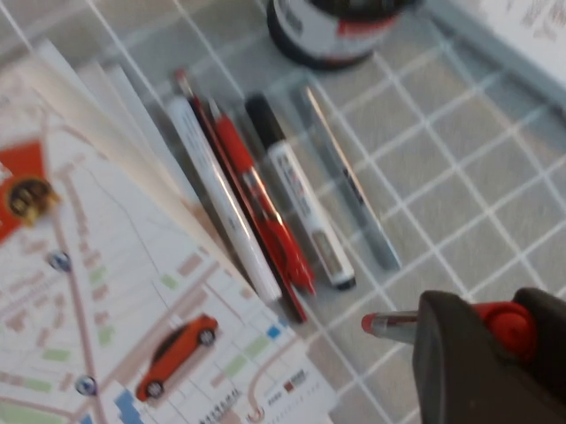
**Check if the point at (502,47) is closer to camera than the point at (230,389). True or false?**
false

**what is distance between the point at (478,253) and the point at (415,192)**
59 mm

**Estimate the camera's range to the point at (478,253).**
361 mm

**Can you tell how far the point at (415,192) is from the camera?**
359 mm

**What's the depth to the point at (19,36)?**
337 mm

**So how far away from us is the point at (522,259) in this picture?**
365 mm

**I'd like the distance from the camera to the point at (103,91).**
337 mm

